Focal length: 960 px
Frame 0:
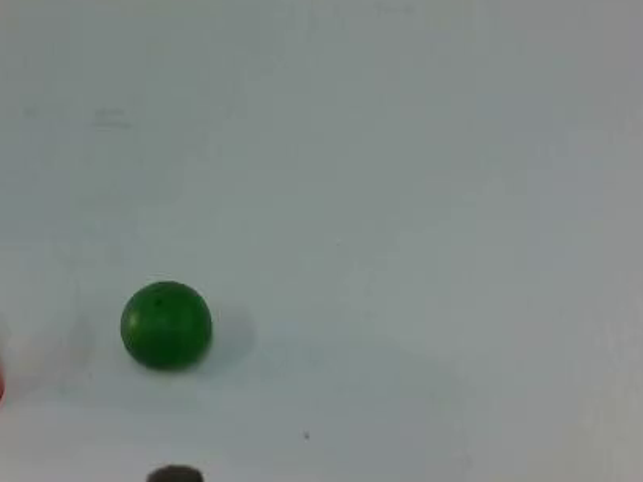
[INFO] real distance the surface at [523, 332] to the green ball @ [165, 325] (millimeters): 174
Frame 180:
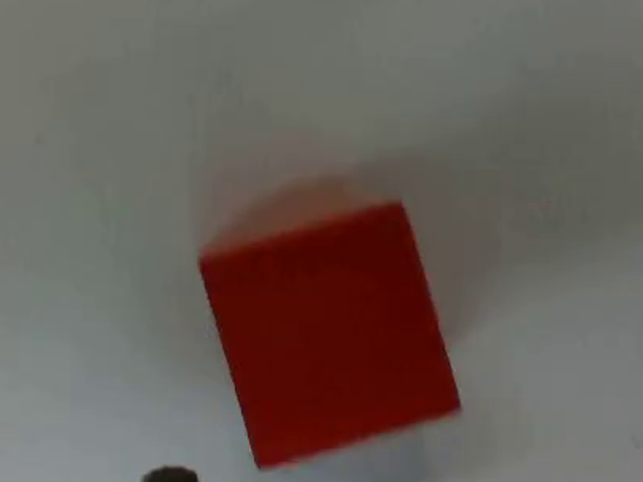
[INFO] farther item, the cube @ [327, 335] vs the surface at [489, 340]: surface at [489, 340]
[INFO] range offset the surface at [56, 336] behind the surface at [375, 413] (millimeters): 42
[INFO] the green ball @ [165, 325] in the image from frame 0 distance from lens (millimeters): 439
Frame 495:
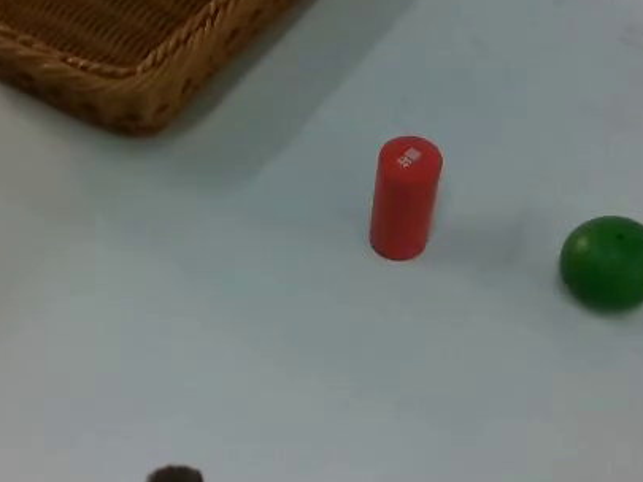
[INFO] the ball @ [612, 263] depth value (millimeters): 434
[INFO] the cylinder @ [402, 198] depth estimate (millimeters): 441
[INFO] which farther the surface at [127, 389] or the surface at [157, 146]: surface at [157, 146]
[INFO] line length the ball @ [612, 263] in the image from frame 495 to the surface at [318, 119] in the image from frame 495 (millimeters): 182
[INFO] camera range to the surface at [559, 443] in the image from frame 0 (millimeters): 440
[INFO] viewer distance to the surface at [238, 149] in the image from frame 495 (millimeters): 525
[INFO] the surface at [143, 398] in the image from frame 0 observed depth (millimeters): 455
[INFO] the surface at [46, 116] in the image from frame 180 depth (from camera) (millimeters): 250
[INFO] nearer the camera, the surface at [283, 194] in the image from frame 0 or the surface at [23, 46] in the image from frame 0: surface at [283, 194] in the image from frame 0
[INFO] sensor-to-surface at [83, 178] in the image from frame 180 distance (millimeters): 251
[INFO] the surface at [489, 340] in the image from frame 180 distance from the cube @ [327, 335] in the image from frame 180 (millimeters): 73
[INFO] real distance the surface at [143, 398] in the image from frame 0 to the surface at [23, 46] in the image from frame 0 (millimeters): 300
